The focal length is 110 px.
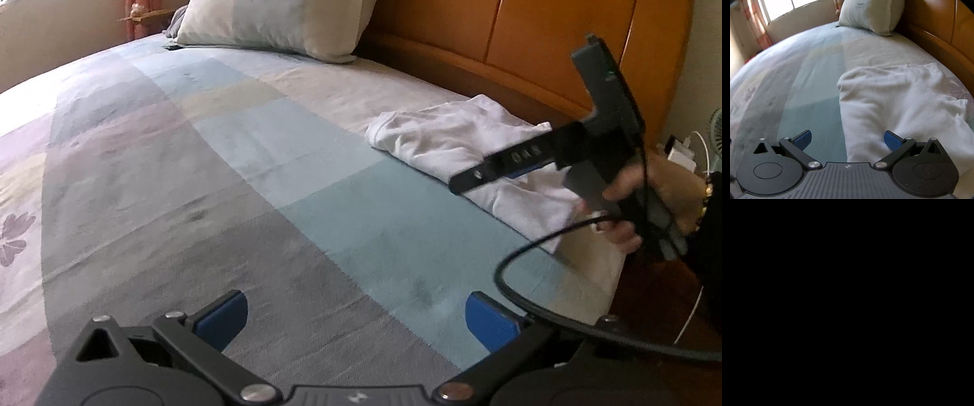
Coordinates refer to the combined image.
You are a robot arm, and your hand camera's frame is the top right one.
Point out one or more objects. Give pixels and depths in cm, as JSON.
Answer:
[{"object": "white folded cotton garment", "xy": [894, 105], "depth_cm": 15.9}]

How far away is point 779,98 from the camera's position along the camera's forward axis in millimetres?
290

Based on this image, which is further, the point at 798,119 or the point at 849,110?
the point at 798,119

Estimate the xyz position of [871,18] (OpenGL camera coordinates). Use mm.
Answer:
(114, 429, -442)

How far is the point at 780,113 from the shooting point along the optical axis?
0.251 meters

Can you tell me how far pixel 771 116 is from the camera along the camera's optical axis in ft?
0.822

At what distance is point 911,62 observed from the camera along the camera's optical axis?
28.3 cm

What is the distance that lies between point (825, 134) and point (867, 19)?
1.911 feet

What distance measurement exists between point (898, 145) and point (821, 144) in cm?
12.8

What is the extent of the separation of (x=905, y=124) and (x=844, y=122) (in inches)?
3.41

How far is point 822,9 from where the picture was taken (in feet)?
5.515

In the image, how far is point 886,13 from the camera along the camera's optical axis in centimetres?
37.8

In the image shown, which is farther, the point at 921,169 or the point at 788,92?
the point at 788,92

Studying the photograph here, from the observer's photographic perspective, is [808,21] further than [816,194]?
Yes

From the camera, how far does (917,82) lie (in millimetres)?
173

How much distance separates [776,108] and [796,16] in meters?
2.497

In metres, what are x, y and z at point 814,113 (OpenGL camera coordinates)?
(-0.071, -0.018, -0.228)

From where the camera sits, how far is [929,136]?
11.1cm
